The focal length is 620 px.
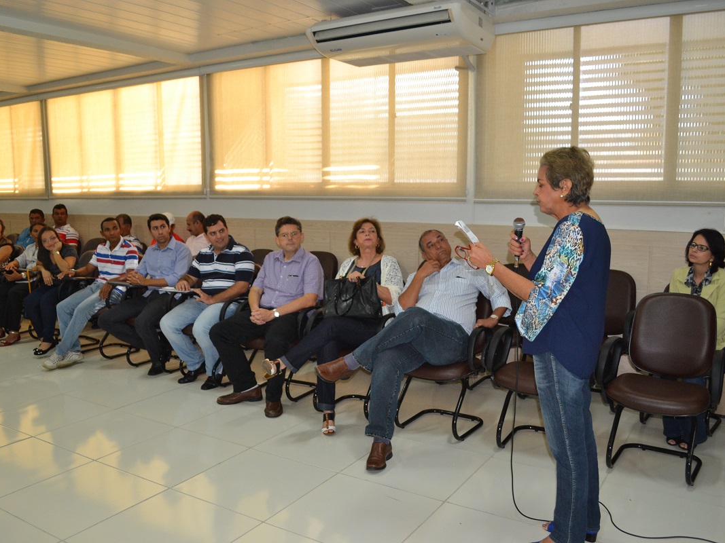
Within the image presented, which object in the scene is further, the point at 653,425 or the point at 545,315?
the point at 653,425

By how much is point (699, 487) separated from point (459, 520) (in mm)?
1296

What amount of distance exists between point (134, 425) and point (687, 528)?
10.5 feet

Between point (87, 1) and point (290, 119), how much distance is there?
2.06 m

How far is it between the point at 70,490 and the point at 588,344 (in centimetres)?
262

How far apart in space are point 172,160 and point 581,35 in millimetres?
4625

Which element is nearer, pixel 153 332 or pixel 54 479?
pixel 54 479

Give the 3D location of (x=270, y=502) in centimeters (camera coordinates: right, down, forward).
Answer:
(-45, 113, 302)

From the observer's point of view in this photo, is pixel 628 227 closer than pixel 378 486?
No

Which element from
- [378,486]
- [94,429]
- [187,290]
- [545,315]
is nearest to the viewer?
[545,315]

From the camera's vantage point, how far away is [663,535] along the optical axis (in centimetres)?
269

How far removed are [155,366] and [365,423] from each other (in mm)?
2068

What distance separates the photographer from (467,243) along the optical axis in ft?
16.9

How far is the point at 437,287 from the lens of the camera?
13.2ft

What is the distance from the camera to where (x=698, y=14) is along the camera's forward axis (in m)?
4.17

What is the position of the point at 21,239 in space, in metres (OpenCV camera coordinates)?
(-4.23, -0.40, 7.67)

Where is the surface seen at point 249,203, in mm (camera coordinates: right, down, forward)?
(-1200, -715, 6548)

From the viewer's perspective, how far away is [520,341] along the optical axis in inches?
168

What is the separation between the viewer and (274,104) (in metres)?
6.24

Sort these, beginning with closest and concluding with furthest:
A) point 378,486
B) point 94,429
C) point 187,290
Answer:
1. point 378,486
2. point 94,429
3. point 187,290

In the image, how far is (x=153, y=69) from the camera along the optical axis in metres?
6.97

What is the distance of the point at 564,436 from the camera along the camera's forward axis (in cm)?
236

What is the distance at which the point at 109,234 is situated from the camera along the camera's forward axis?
19.8ft
